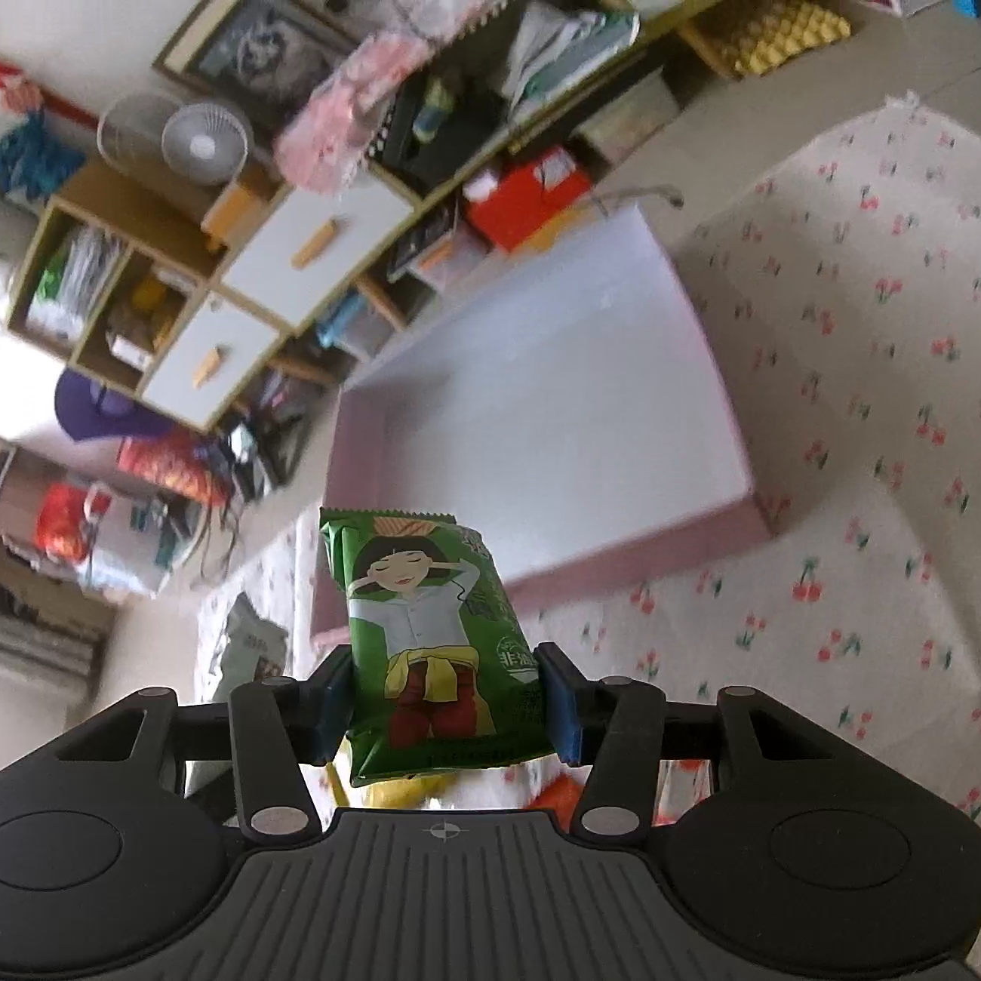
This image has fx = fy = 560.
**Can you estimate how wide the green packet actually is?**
Approximately 4.1cm

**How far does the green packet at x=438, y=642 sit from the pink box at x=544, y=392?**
Approximately 23.2cm

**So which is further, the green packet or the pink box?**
The pink box

